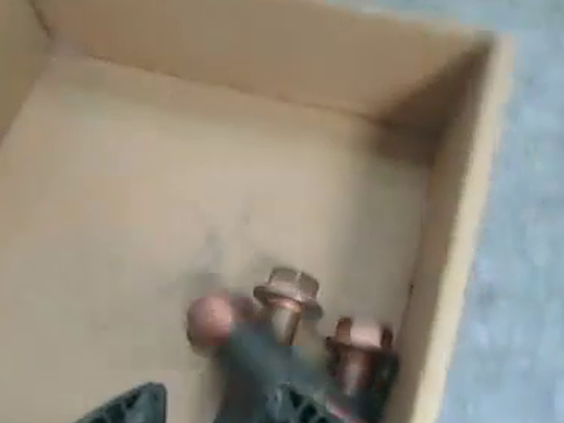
Between the point at (78, 237) and the point at (217, 416), the one that lies farther from the camera is the point at (78, 237).
The cardboard box at pixel (9, 108) has a depth from the camera of 0.227m.
Along the camera's viewing axis, the point at (126, 258) is 0.212m out.
In camera coordinates, the point at (358, 52) has a depth of 0.206m.
The point at (166, 279) sits 0.209m from the camera.
From where the picture was taken, the point at (88, 96) is about 0.236m away.
The distance of the cardboard box at pixel (9, 108) from the point at (88, 96) is about 0.027m.
